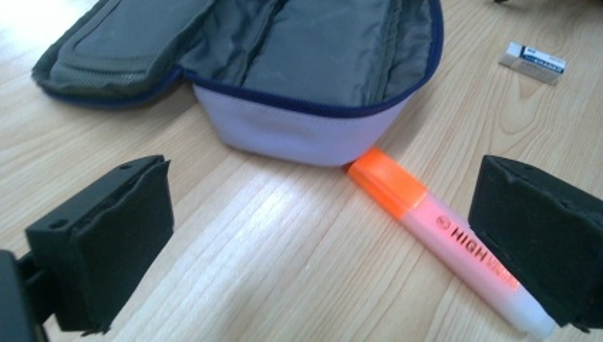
Q1. Relative to the camera, is the surface at (159, 305) nearer than the surface at (539, 87)?
A1. Yes.

Q2. How much is the distance from the surface at (539, 87) to the surface at (458, 86)? Give it in cm.
A2. A string stretched from the surface at (539, 87) to the surface at (458, 86) would measure 6.6 centimetres.

Q3. Is the surface at (458, 86) or is the surface at (521, 238) the farther one from the camera?
A3. Between the surface at (458, 86) and the surface at (521, 238), the object deeper in the scene is the surface at (458, 86).

Q4. How far back from the lens is the surface at (300, 255)? Give it in cm.
A4. In this image, the depth of the surface at (300, 255) is roughly 16.1 centimetres.

